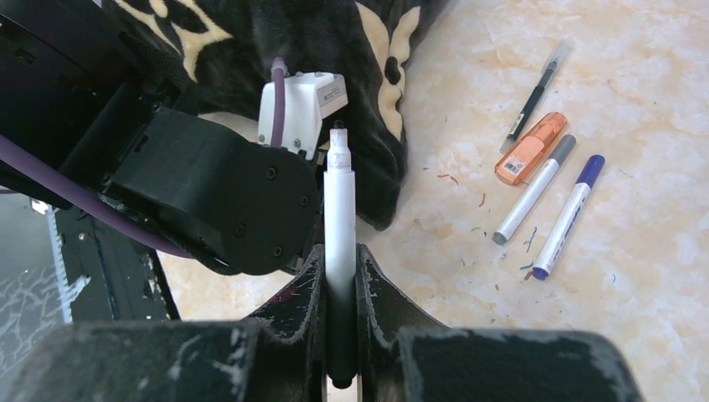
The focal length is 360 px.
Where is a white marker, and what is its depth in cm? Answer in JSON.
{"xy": [520, 209], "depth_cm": 32.2}
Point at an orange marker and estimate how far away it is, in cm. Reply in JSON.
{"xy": [520, 159], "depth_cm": 33.4}
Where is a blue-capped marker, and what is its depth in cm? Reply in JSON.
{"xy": [577, 198], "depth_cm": 31.0}
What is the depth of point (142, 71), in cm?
17.0
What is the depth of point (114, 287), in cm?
43.1
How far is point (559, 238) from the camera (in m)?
0.303
